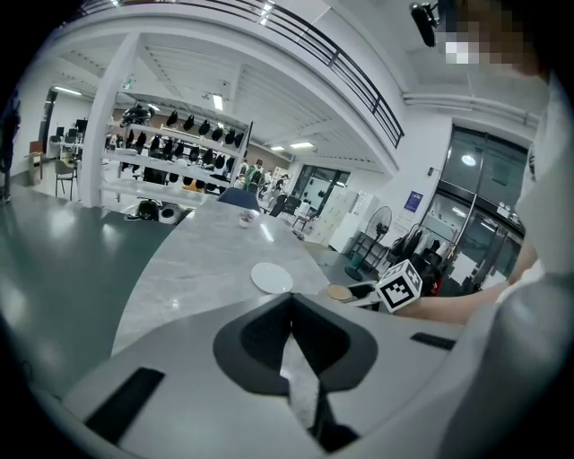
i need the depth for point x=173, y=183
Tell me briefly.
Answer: In this image, the depth of point x=173, y=183 is roughly 1.819 meters.
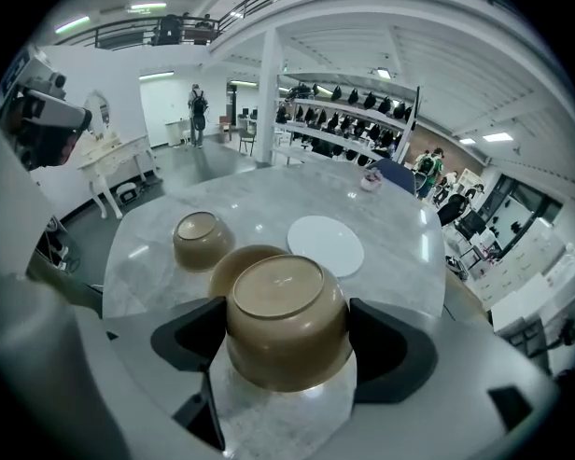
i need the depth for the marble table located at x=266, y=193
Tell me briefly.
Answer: In this image, the depth of the marble table located at x=266, y=193 is roughly 0.389 meters.
